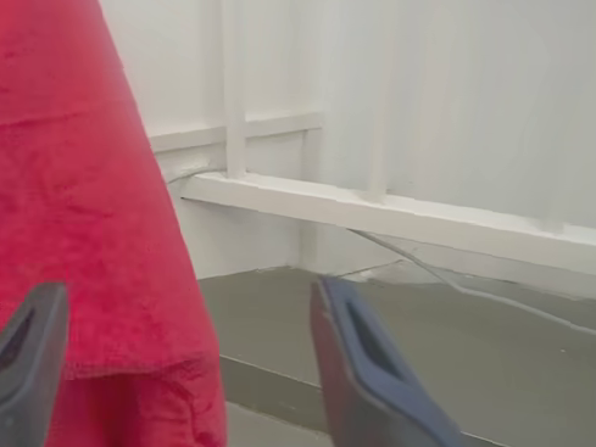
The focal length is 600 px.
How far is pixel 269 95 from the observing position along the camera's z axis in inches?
36.41

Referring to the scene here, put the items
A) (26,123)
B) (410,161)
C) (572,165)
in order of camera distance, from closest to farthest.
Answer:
(26,123)
(572,165)
(410,161)

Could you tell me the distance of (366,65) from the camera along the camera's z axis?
968 mm

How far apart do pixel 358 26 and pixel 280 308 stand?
17.59 inches

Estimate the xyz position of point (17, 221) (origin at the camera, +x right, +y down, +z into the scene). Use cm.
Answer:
(-7.7, -0.1, 15.3)

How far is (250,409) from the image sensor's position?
0.850m

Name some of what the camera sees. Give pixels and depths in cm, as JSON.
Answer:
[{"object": "hanging clothing", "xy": [10, 157], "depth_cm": 14.9}]

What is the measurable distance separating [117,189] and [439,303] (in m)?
0.877

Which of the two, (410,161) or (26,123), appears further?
(410,161)

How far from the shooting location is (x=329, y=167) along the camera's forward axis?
3.372ft

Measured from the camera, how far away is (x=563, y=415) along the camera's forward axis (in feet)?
2.542

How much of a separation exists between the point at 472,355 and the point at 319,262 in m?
0.310

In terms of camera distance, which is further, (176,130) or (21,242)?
(176,130)

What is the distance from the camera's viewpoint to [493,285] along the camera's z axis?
3.435 ft

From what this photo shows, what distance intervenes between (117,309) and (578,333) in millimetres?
897

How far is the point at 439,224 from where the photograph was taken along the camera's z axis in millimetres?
795

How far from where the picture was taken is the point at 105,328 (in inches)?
6.48

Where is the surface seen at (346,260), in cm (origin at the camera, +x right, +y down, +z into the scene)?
(8.2, 6.6, 110.8)
